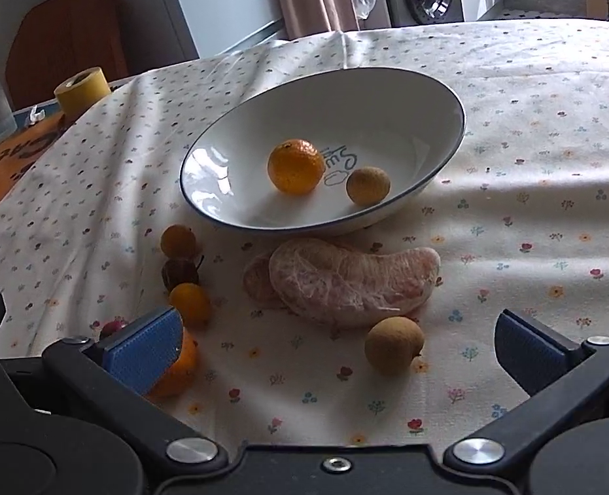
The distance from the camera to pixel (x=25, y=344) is 0.307 metres.
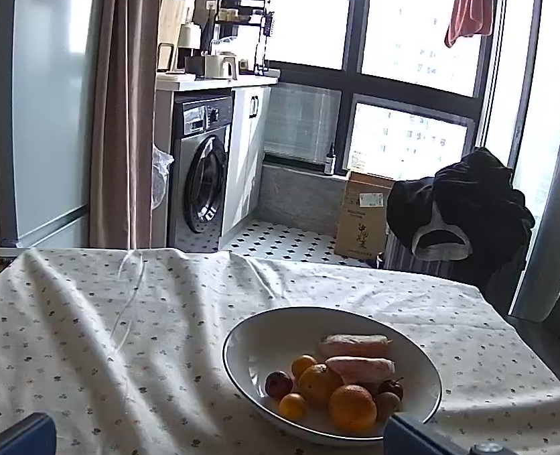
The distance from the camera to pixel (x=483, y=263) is 1.359 metres.
